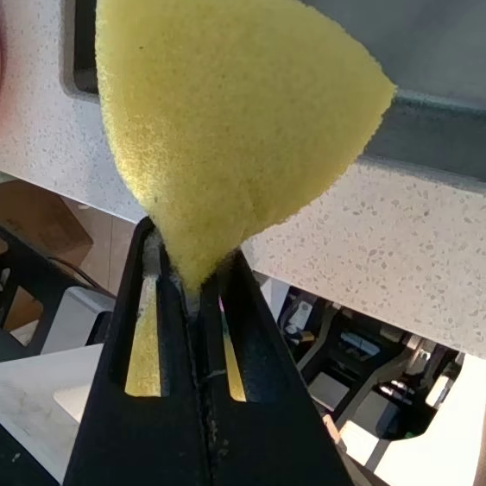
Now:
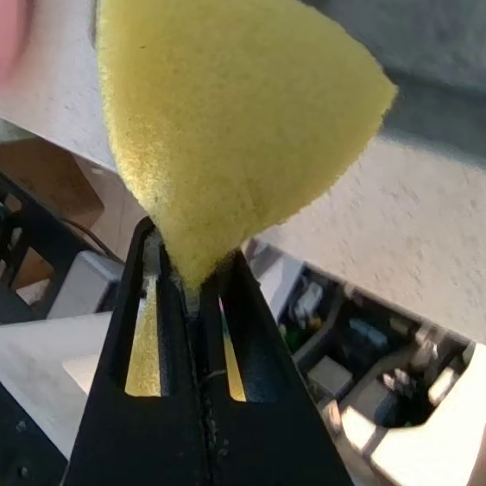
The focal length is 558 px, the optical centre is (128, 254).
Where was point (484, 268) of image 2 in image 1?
[444, 274]
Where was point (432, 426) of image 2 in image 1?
[431, 433]
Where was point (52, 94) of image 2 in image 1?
[29, 139]
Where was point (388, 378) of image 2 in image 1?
[385, 389]
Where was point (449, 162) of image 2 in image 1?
[400, 177]
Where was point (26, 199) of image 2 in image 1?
[12, 240]
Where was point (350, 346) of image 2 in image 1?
[344, 360]
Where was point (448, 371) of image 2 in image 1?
[442, 378]
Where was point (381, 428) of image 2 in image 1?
[382, 441]
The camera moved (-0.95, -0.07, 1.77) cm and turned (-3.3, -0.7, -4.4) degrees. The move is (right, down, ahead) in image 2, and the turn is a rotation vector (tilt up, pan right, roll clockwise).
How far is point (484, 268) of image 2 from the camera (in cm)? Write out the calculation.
Match in image 1: (444, 274)
Lens distortion: too large to triangulate
Depth ≈ 31.7 cm
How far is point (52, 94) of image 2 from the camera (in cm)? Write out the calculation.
Match in image 1: (29, 139)
Lens distortion: small
Corrected for the turn = (29, 139) rotated by (3.3, 0.7, 4.4) degrees = (45, 98)
Shift in x = 45 − 52 = -7 px, too small to triangulate
Depth ≈ 54.9 cm
